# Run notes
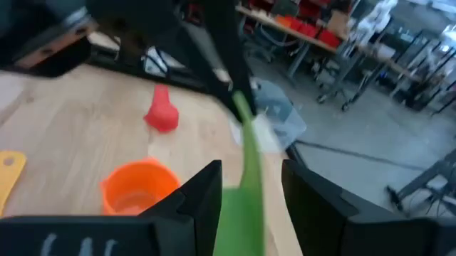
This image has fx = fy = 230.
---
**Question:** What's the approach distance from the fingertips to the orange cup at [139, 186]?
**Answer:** 14.8 cm

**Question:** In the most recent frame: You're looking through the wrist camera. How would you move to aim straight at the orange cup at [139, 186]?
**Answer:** 12.2 cm left; 11.2 cm down

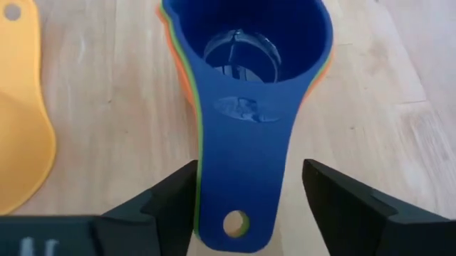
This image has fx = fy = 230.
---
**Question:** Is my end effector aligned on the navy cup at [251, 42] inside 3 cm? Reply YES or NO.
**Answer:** NO

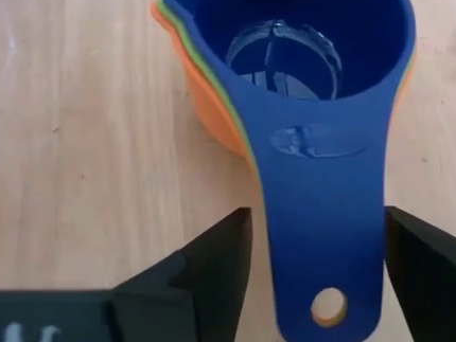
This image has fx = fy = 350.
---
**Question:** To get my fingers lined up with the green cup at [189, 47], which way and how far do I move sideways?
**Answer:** 3.6 cm left

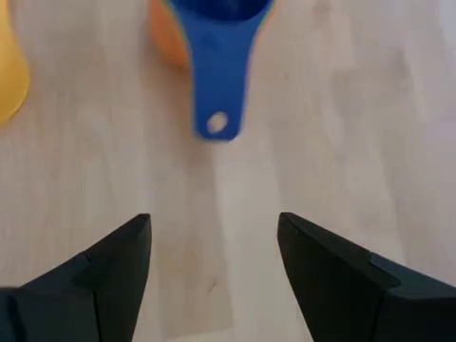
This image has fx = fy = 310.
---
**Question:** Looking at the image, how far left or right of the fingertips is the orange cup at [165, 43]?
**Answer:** 2.2 cm left

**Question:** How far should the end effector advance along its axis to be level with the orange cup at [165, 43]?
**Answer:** 12.9 cm

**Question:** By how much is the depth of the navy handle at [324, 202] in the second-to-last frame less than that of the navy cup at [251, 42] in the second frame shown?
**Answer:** 5.6 cm

